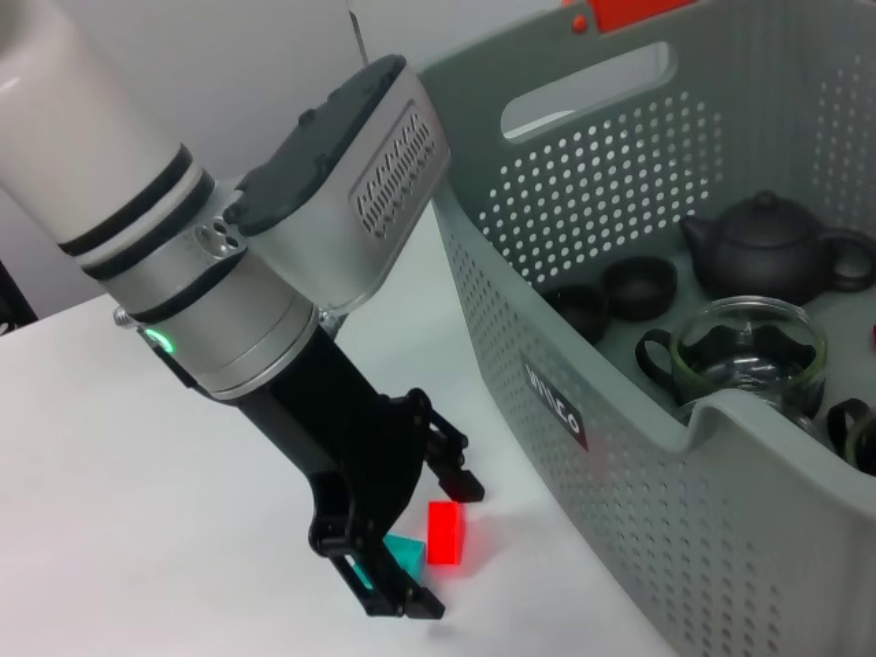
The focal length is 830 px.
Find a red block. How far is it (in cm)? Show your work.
Location: (441, 531)
Endpoints: (446, 501), (446, 565)
Size in the image = 565 − 501 = 64 px
True size ≈ 3.1 cm
Distance from the camera = focal length × true size ÷ size in the image = 830 × 3.1 ÷ 64 = 40.2 cm
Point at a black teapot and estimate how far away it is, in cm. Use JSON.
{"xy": [774, 233], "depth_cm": 48.7}
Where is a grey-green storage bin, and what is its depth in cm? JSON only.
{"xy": [623, 479], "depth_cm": 30.9}
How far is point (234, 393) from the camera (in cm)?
29.8
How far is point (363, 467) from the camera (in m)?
0.331
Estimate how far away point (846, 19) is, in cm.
45.1
